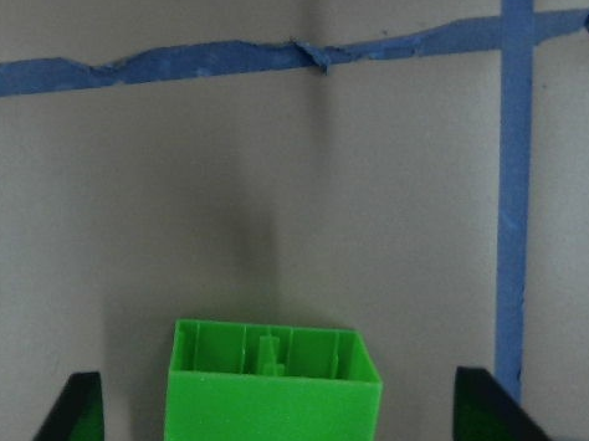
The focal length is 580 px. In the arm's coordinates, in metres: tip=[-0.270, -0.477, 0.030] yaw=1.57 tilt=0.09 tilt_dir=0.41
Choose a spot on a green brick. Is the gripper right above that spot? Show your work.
Green brick: at (267, 399)
Going straight down, the gripper lands at: (274, 381)
Error right in the image: about -0.002 m
Error up in the image: about -0.005 m
Image right, in the arm's axes = (cos(yaw), sin(yaw)) = (cos(1.57), sin(1.57)) = (0.001, 1.000)
Image up, in the arm's axes = (-sin(yaw), cos(yaw)) = (-1.000, 0.001)
Move = error right * image right + error up * image up = -0.002 * (0.001, 1.000) + (-0.005) * (-1.000, 0.001) = (0.005, -0.002) m
Goal = tip + move = (-0.270, -0.477) + (0.005, -0.002) = (-0.265, -0.479) m
Length of the move = sqrt(0.005^2 + (-0.002)^2) = 0.005 m
Lined up (within 0.02 m)? 0.005 < 0.02, so yes
